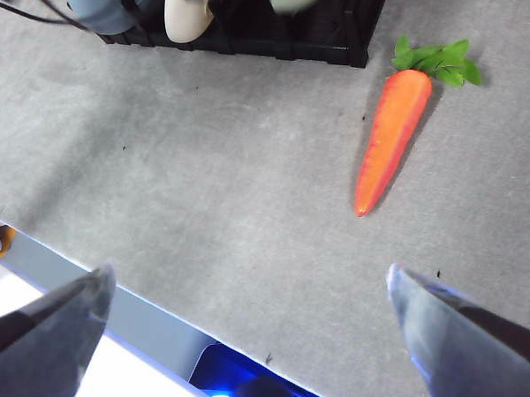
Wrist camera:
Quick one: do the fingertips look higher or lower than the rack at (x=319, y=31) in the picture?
The fingertips are lower in the picture.
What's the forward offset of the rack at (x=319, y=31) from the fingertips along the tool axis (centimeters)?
I'd say 37.0 centimeters.
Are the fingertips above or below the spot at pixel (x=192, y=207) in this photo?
The fingertips appear below the spot at pixel (x=192, y=207) in the photo.
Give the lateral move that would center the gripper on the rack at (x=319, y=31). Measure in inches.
About 2.9 inches right.
